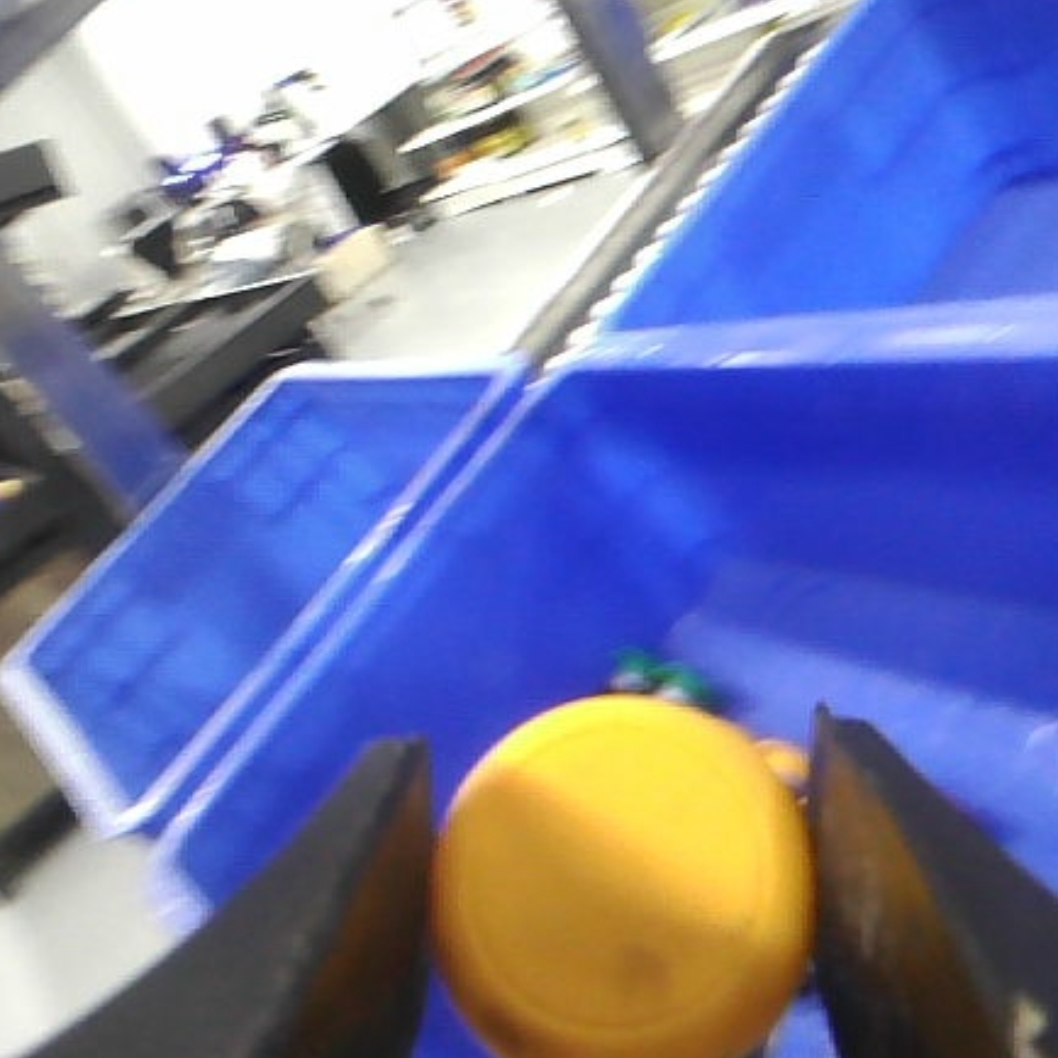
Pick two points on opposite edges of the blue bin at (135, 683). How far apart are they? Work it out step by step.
True size ≈ 33.1 cm
Opposite edges: (56, 774), (402, 364)
Apparent size = √((402 − 56)² + (774 − 364)²) = 536 px
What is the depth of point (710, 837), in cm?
11.6
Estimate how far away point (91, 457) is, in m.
0.979
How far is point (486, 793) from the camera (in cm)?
11.5
